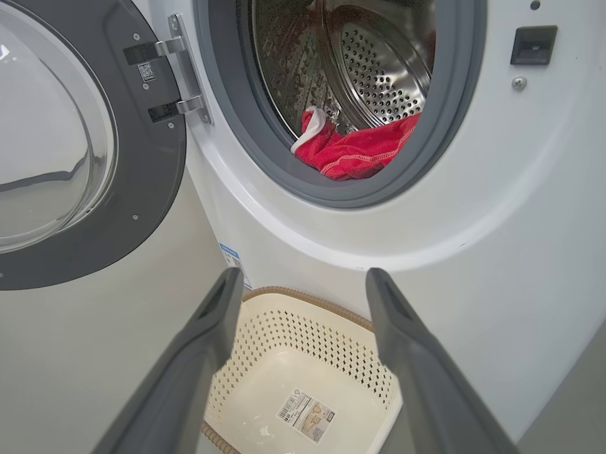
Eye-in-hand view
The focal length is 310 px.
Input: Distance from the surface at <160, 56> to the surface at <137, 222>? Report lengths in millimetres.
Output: 238
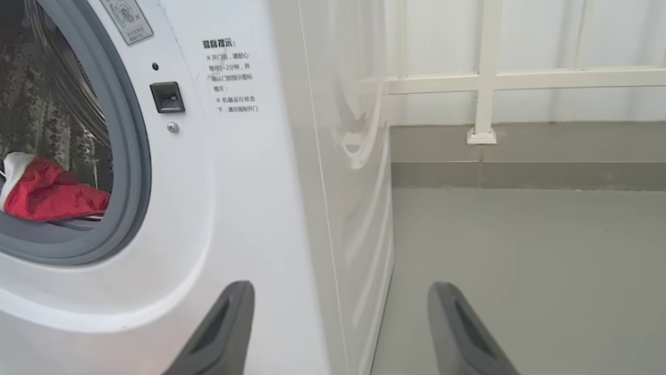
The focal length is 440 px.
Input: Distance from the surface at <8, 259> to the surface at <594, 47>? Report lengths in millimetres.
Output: 1071
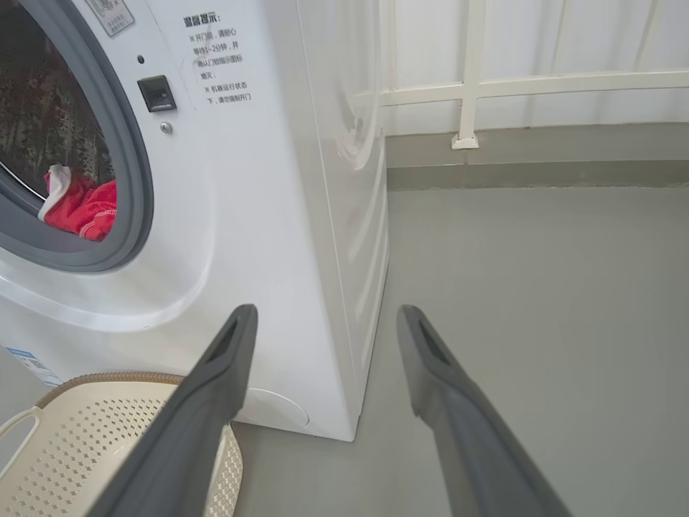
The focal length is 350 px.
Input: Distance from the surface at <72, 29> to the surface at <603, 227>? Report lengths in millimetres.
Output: 870
